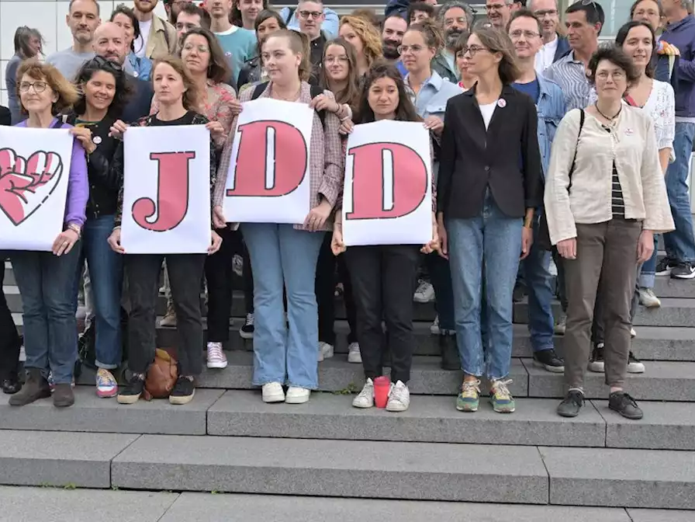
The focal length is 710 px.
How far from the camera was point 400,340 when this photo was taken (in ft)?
15.2

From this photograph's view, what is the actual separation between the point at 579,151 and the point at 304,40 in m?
1.97

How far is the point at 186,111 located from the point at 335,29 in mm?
2977

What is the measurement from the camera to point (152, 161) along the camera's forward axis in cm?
468

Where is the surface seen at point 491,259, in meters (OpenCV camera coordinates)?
(0.92, -0.01, 4.55)

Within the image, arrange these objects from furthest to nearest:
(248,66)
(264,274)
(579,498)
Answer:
(248,66), (264,274), (579,498)

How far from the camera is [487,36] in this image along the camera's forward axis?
4438mm

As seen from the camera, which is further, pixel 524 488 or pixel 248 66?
pixel 248 66

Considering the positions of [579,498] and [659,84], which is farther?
[659,84]

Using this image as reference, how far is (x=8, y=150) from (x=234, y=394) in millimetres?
2197

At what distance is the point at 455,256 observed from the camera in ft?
15.1

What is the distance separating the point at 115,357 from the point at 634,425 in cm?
341

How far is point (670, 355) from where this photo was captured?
5159 millimetres

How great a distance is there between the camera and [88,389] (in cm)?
504

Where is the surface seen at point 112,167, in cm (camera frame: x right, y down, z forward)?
(-156, -62, 473)

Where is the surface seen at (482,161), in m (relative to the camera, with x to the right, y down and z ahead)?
(0.86, -0.63, 4.53)

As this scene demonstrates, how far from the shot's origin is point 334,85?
5.12 metres

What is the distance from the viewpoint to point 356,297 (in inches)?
183

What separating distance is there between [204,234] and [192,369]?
3.04 ft

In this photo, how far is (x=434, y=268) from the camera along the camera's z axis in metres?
5.07

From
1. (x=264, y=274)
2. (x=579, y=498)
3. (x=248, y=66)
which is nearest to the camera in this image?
(x=579, y=498)

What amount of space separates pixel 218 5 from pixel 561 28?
3184 mm
